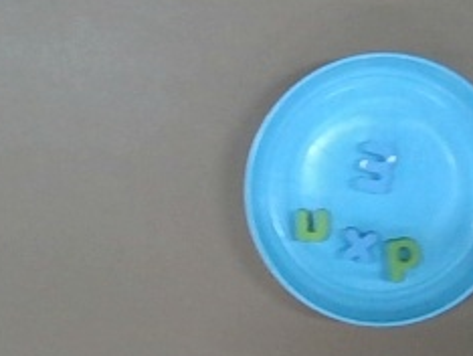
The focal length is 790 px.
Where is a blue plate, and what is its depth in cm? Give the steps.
Location: (383, 168)
Edge pixels: (383, 53), (383, 324)
Size in pixels = 324 - 53 = 271 px
True size ~ 19.9 cm
Depth = focal length * true size / size in pixels = 790 * 19.9 / 271 = 58.0 cm
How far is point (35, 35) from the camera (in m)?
0.581
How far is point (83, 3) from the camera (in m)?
0.580
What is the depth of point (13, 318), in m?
0.598
